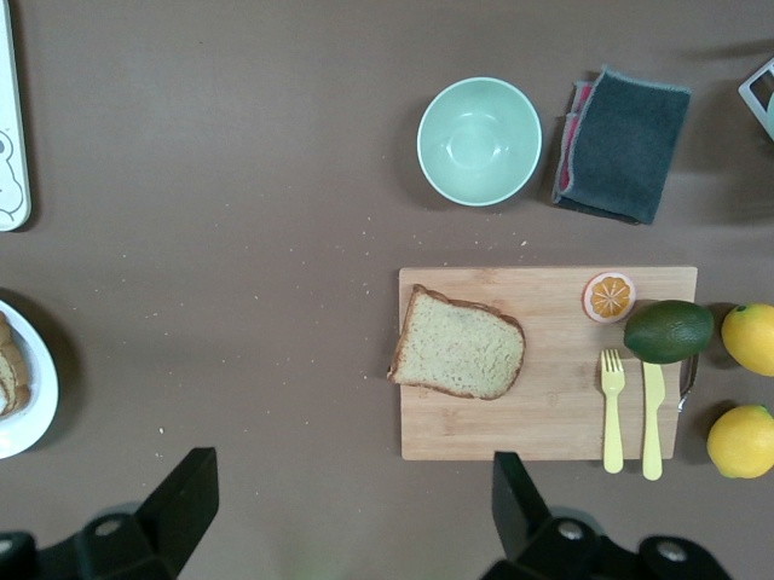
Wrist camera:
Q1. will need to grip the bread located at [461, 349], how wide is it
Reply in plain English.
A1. 140 millimetres or so.

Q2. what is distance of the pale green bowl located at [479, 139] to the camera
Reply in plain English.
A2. The camera is 486 millimetres from the pale green bowl located at [479, 139].

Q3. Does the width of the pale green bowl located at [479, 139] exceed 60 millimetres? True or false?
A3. True.

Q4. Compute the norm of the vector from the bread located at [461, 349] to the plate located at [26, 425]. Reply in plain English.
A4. ~535 millimetres

